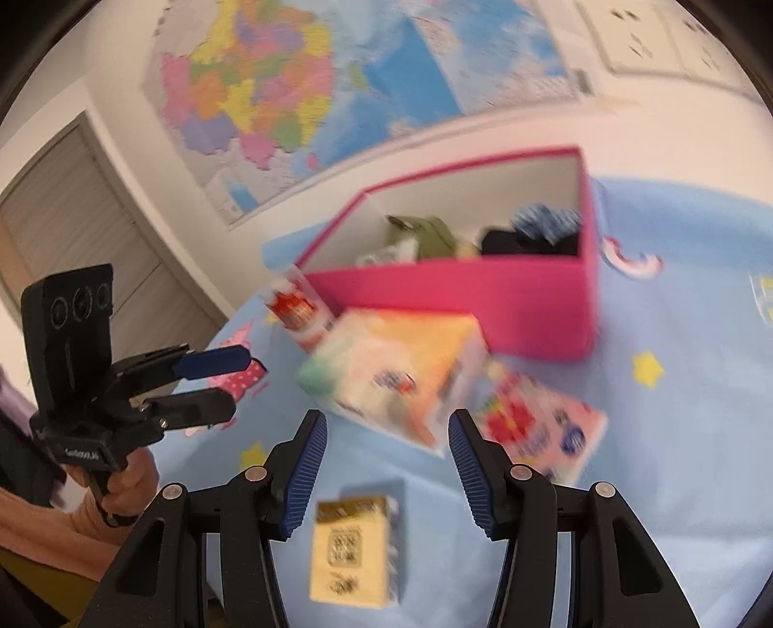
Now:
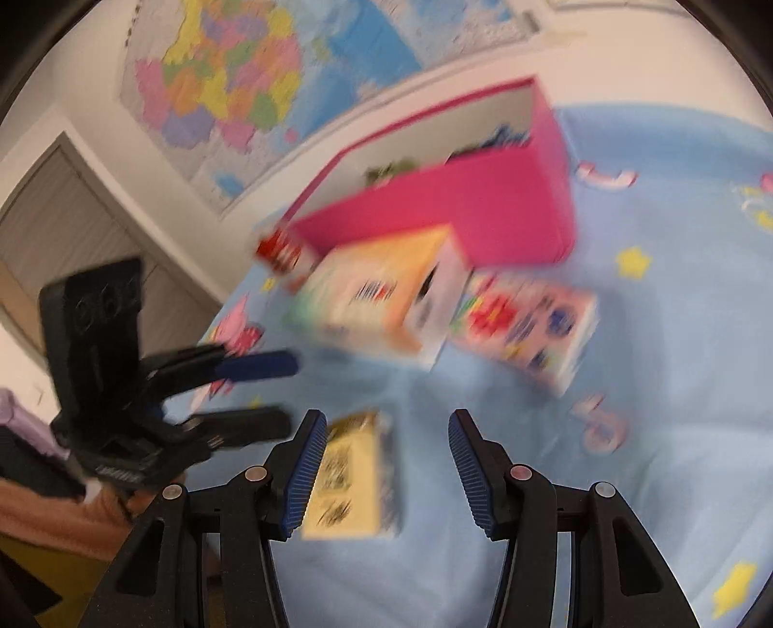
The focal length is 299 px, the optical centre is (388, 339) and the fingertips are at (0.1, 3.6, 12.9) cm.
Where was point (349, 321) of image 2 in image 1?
[367, 407]
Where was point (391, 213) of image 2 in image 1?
[415, 290]
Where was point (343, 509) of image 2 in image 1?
[351, 584]
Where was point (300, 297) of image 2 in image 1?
[314, 362]
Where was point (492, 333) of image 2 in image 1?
[507, 442]
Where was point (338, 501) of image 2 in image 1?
[346, 574]
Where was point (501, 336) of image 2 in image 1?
[515, 447]
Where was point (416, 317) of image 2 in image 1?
[436, 414]
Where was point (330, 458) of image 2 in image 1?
[340, 534]
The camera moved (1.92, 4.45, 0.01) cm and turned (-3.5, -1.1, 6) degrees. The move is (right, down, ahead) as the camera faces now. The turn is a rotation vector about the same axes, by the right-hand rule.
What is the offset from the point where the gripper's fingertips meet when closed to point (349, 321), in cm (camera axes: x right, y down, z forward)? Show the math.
Same point in image 1: (367, 407)
Lens distortion: small
Corrected for the turn = (367, 407) rotated by (3.5, 1.1, -6) degrees = (379, 389)
Parallax in y = 389 - 321 = 68 px
Pixels from centre = 389 - 339 = 50 px
Depth = (focal length · move down - pixels from centre · move ahead) / parallax = (299 · 4.45 - 50 · 0.01) / 68 = (1330.55 - 0.5) / 68 = 1330.05 / 68 = 19.6 cm
Right of the camera = (x - centre x) · depth / focal length = (349 - 388) · 19.6 / 299 = -2.6 cm
Down from the camera = (y - centre y) · depth / focal length = (321 - 339) · 19.6 / 299 = -1.2 cm
From the fingertips = (right, down, depth) - fingertips = (-2.6, -1.2, 19.6) - (0.1, 3.6, 12.9) = (-2.7, -4.8, 6.7) cm
Between the fingers? no
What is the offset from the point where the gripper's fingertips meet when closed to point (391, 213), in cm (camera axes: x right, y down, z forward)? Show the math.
Same point in image 1: (415, 290)
Lens distortion: too large to triangulate
Depth ≈ 20.4 cm
Right of the camera ≈ 0.2 cm
Down from the camera ≈ -9.2 cm
From the fingertips = (right, down, depth) - fingertips = (0.2, -9.2, 20.4) - (0.1, 3.6, 12.9) = (0.1, -12.8, 7.5) cm
Between the fingers? no
